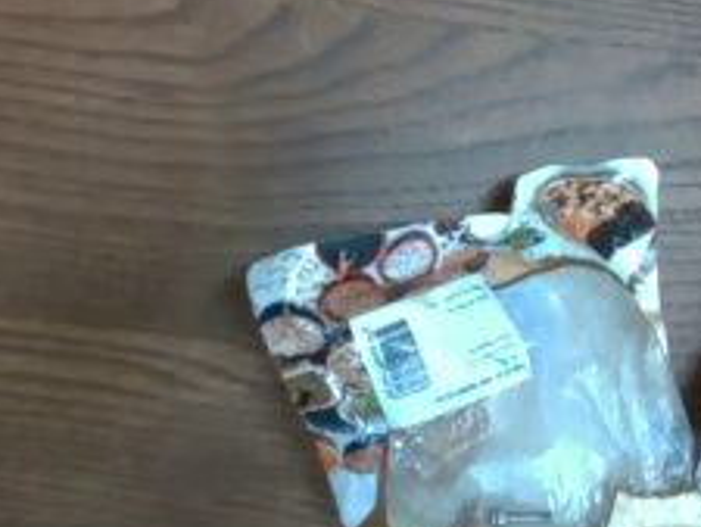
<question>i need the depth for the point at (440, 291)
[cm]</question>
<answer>about 31.9 cm</answer>
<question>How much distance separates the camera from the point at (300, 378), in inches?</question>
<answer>about 12.4 in</answer>
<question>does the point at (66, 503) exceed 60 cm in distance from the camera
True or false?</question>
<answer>false</answer>
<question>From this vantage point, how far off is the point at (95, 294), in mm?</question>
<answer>about 363 mm</answer>
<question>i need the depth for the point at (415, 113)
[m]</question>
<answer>about 0.368 m</answer>
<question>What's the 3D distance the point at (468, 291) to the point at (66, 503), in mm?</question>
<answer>about 164 mm</answer>
